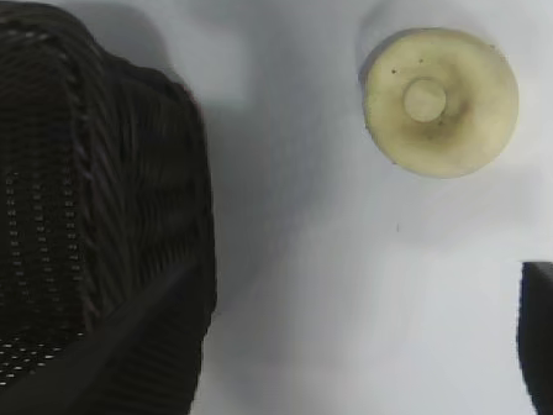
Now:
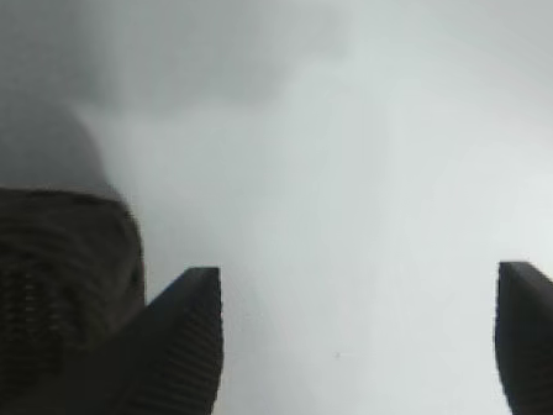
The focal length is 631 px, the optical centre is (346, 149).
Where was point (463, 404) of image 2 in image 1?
[438, 283]
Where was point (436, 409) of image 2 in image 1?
[411, 295]
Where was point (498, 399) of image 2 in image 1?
[473, 270]
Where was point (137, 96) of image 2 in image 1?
hidden
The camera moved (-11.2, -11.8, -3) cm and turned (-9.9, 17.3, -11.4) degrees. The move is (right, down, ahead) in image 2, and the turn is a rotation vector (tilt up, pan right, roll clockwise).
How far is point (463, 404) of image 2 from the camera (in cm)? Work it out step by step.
In image 1: (438, 283)
Lens distortion: small
Without the rotation = (438, 283) rotated by (9.9, -17.3, 11.4) degrees = (230, 169)
Parallax in y = 169 - 404 = -235 px
Pixels from centre = 169 - 149 = 20 px
Depth = (focal length × move down - pixels from centre × move ahead) / parallax = (631 × (-11.8) - 20 × (-3)) / (-235) = (-7445.8 - (-60)) / (-235) = -7385.8 / (-235) = 31.4 cm
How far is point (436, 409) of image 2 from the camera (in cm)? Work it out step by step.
In image 1: (411, 295)
Lens distortion: small
Without the rotation = (411, 295) rotated by (9.9, -17.3, 11.4) degrees = (201, 176)
Parallax in x = 201 - 436 = -235 px
Pixels from centre = 201 - 346 = -145 px
Depth = (focal length × move right - pixels from centre × move ahead) / parallax = (631 × (-11.2) - (-145) × (-3)) / (-235) = (-7067.2 - 435) / (-235) = -7502.2 / (-235) = 31.9 cm
